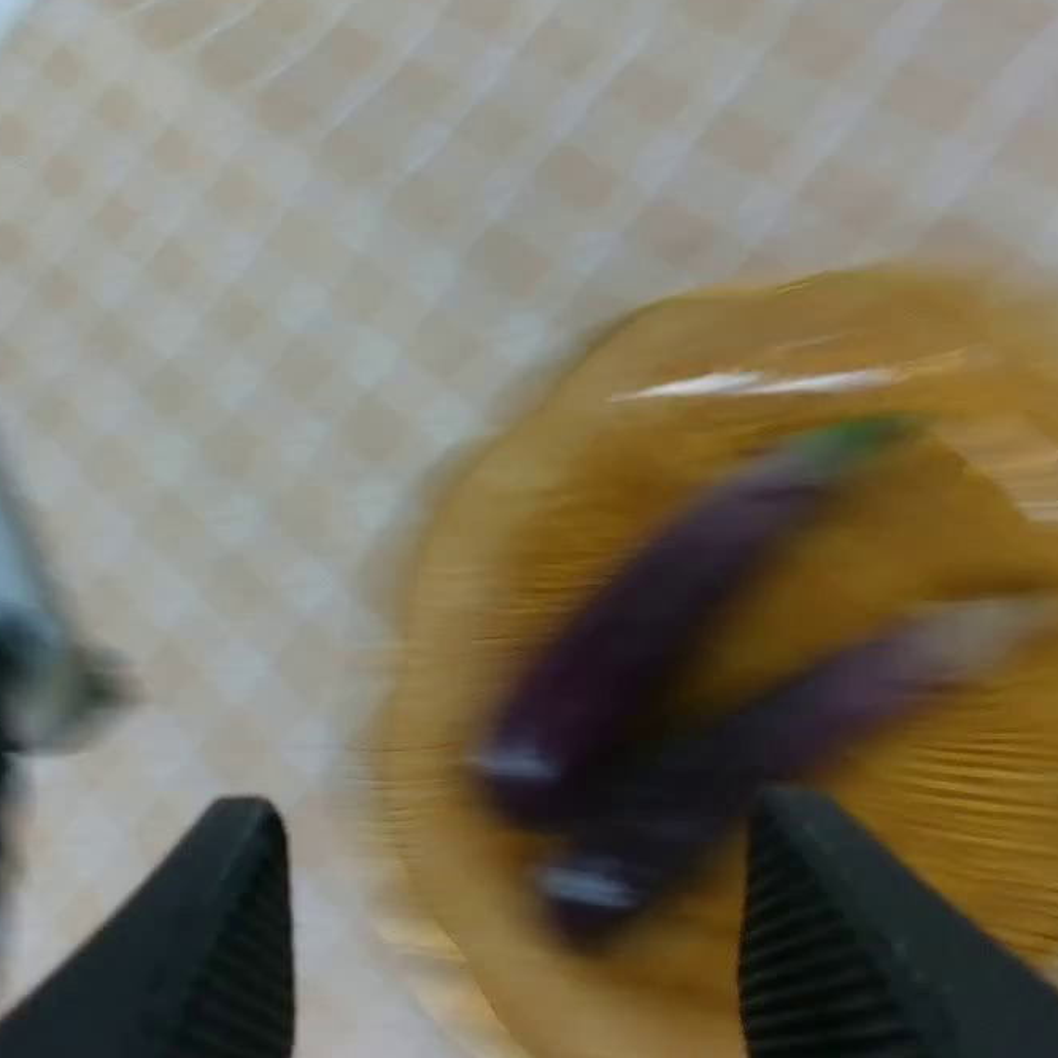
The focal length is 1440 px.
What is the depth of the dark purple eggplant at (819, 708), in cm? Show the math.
Real size ≈ 14.4 cm
Opposite edges: (547, 899), (976, 600)
Apparent size = √((976 − 547)² + (899 − 600)²) = 523 px
Depth = focal length × real size ÷ apparent size = 1440 × 14.4 ÷ 523 = 39.6 cm
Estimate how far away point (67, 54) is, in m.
0.692
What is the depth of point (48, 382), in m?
0.634
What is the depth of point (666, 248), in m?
0.485
